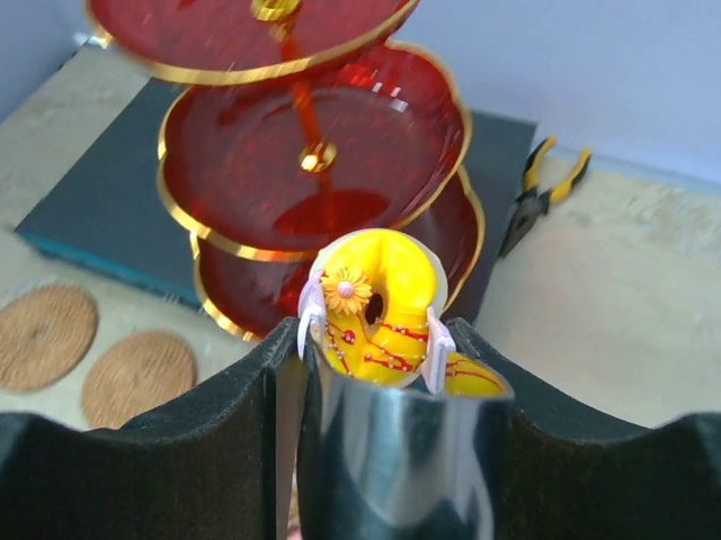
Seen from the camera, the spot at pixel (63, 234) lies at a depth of 18.6 inches.
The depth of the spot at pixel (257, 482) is 3.5 inches.
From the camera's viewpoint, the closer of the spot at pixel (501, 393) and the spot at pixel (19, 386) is the spot at pixel (501, 393).
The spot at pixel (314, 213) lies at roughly 12.1 inches from the camera.
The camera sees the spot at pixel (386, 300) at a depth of 6.1 inches.
